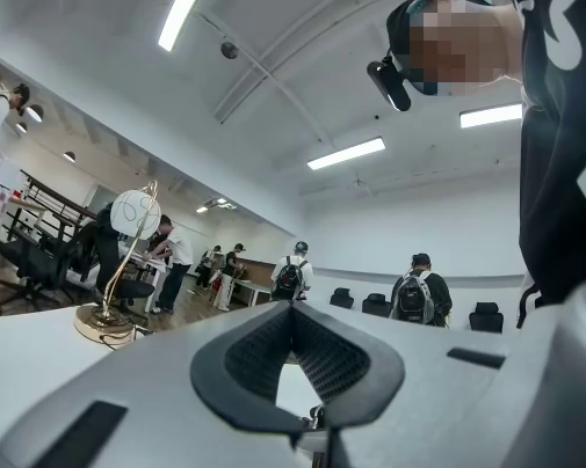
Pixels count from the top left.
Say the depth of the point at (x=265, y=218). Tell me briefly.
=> Close to 11.2 ft.
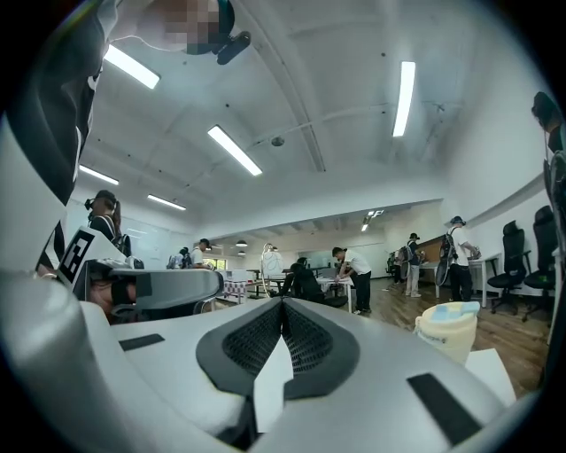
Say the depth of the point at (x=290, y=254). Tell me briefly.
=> Close to 17.7 ft.
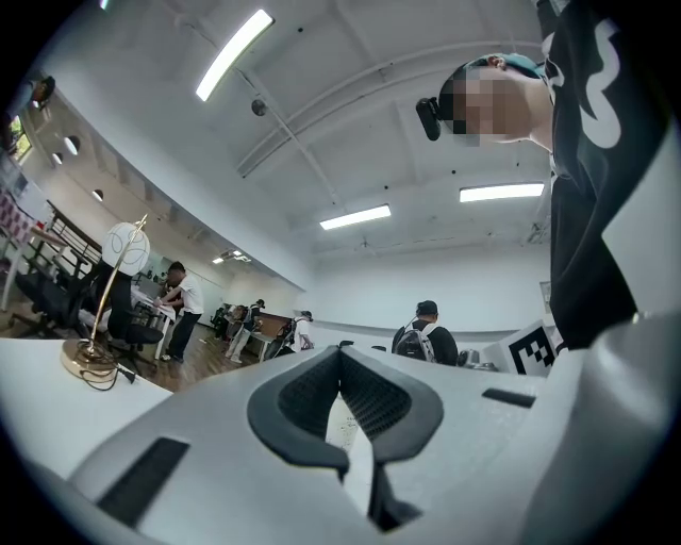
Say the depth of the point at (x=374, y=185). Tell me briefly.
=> Close to 7.7 ft.
